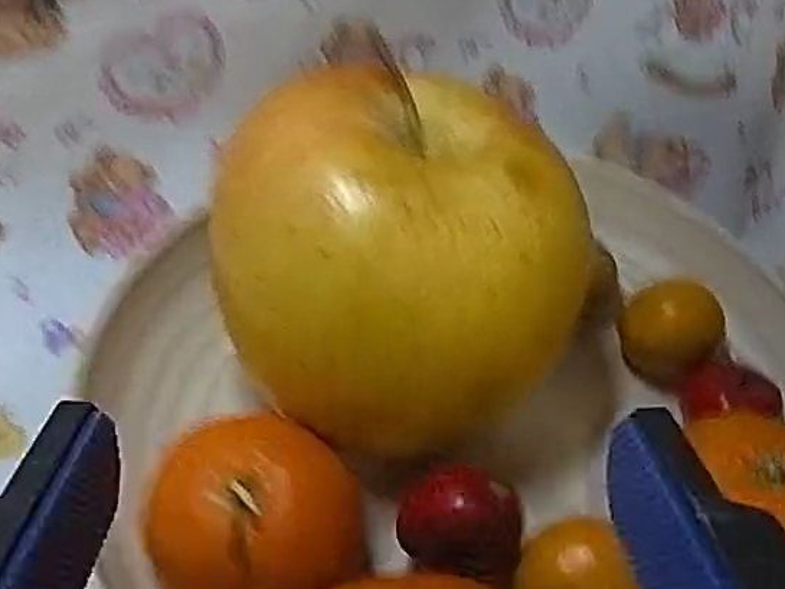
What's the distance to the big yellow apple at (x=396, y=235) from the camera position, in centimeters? 16.8
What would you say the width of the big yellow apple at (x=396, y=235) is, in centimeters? 8.4
